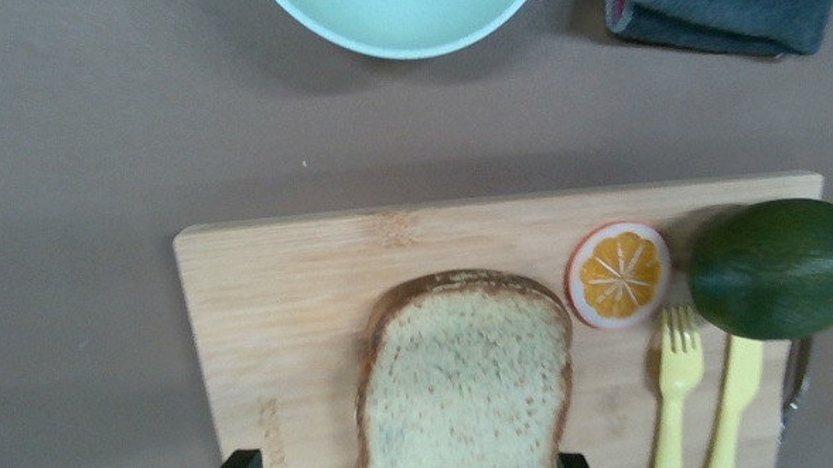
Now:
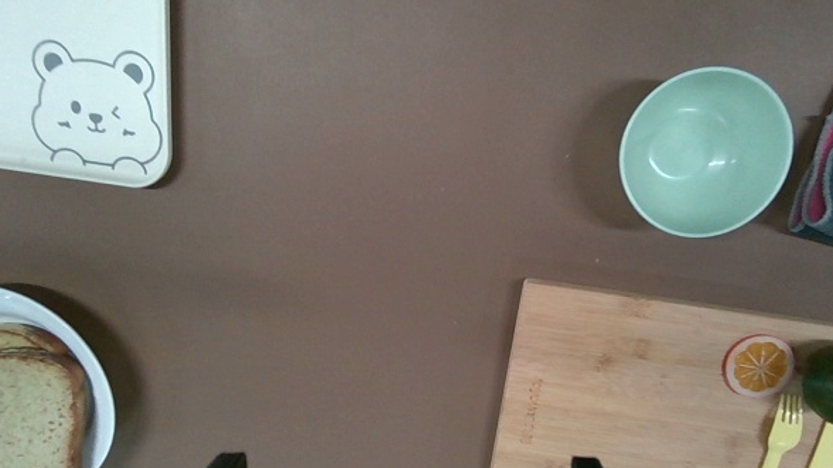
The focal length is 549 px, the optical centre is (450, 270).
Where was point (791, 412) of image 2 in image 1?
[682, 333]
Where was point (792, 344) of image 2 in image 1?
[660, 226]
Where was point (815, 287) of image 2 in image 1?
[672, 127]
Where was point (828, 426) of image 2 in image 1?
[735, 339]
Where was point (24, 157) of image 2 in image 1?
out of view
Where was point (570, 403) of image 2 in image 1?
[338, 423]
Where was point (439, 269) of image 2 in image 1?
[5, 252]
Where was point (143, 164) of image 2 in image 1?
out of view
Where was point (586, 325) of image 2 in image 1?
[316, 285]
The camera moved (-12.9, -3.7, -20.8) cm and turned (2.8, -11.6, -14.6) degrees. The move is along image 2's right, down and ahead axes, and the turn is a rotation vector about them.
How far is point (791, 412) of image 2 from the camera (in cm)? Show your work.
Same point in image 1: (682, 333)
Lens distortion: small
Corrected for the turn = (682, 333) rotated by (-2.8, 11.6, 14.6) degrees = (798, 448)
Shift in y = 448 - 412 = 36 px
Pixels from centre = 448 - 270 = 178 px
Depth = (focal length · move down - pixels from centre · move ahead) / shift = (549 · (-3.7) - 178 · (-20.8)) / 36 = (-2031.3 - (-3702.4)) / 36 = 1671.1 / 36 = 46.4 cm
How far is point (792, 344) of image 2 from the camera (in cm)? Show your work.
Same point in image 1: (660, 226)
Lens distortion: small
Corrected for the turn = (660, 226) rotated by (-2.8, 11.6, 14.6) degrees = (800, 325)
Shift in y = 325 - 344 = -19 px
Pixels from centre = 325 - 270 = 55 px
Depth = (focal length · move down - pixels from centre · move ahead) / shift = (549 · (-3.7) - 55 · (-20.8)) / (-19) = (-2031.3 - (-1144)) / (-19) = -887.3 / (-19) = 46.7 cm
